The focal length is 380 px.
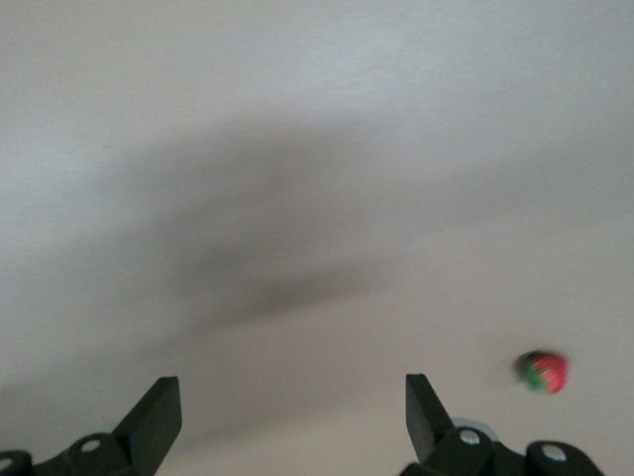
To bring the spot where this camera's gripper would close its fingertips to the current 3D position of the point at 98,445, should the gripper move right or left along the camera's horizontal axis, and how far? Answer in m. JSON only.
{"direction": "left", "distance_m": 0.049}

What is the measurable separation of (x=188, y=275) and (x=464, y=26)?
10.33 inches

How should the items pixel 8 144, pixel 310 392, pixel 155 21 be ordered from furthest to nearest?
pixel 310 392 → pixel 8 144 → pixel 155 21

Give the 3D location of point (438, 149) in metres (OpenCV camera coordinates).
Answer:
(0.084, -0.064, 0.270)

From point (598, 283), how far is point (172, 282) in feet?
1.11

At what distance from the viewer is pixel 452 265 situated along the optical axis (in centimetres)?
29.9

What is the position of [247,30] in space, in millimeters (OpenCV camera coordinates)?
(-47, -135, 245)

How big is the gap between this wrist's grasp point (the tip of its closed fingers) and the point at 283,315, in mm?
151

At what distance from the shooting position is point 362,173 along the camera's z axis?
0.28 m

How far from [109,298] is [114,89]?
0.16 meters

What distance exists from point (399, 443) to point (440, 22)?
0.35 m

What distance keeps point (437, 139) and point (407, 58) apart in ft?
0.19

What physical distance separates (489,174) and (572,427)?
0.850 ft

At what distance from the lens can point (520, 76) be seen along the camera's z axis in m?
0.25

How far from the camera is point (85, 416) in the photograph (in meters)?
0.34

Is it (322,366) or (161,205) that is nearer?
(161,205)

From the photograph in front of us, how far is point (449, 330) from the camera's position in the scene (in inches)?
12.52

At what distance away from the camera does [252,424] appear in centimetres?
34.8

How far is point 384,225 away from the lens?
288mm

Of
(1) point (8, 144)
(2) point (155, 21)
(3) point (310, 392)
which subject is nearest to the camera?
(2) point (155, 21)

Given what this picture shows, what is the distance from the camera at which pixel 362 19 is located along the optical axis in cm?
24.3

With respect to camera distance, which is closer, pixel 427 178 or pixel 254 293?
pixel 427 178

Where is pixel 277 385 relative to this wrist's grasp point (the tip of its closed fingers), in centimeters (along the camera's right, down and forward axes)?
(-2.6, 6.8, 17.1)

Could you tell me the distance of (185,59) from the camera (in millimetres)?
250

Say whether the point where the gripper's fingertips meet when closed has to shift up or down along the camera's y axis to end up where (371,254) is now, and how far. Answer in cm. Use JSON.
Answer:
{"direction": "up", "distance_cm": 4.8}

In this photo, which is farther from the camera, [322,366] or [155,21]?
[322,366]

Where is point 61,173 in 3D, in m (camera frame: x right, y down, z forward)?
(-0.186, -0.048, 0.274)
